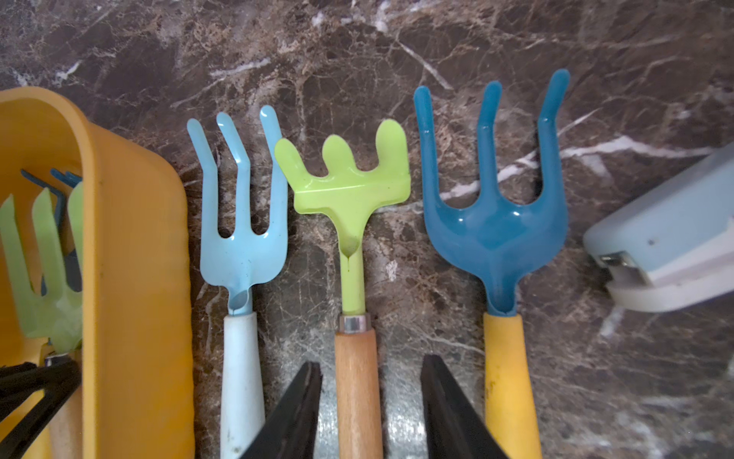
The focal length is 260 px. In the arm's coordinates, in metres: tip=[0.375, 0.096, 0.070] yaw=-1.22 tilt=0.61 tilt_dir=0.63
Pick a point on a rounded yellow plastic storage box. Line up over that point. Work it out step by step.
Rounded yellow plastic storage box: at (138, 375)
Where the gripper would land: (383, 335)
Gap right in the image ≈ -0.118 m
Gap up in the image ≈ -0.013 m
Image right, in the arm's axes = (cos(yaw), sin(yaw)) = (cos(-1.22), sin(-1.22)) = (0.344, -0.939)
Image up, in the arm's axes = (-sin(yaw), cos(yaw)) = (0.939, 0.344)
Move = gap right × image right + gap up × image up = -0.118 × (0.344, -0.939) + (-0.013) × (0.939, 0.344) = (-0.053, 0.106) m
New position = tip + move = (0.375, 0.096) + (-0.053, 0.106) = (0.322, 0.202) m
Length of the move = √((-0.053)² + 0.106²) = 0.119 m
Already lined up (within 0.02 m)? 0.119 ≥ 0.02, so no
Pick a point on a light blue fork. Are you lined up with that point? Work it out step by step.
Light blue fork: at (243, 260)
Where the gripper would land: (383, 335)
Gap right in the image ≈ -0.086 m
Gap up in the image ≈ 0.040 m
Image right, in the arm's axes = (cos(yaw), sin(yaw)) = (cos(-1.22), sin(-1.22)) = (0.344, -0.939)
Image up, in the arm's axes = (-sin(yaw), cos(yaw)) = (0.939, 0.344)
Move = gap right × image right + gap up × image up = -0.086 × (0.344, -0.939) + 0.040 × (0.939, 0.344) = (0.008, 0.095) m
New position = tip + move = (0.375, 0.096) + (0.008, 0.095) = (0.383, 0.191) m
Length of the move = √(0.008² + 0.095²) = 0.095 m
Lined up (within 0.02 m)? 0.095 ≥ 0.02, so no
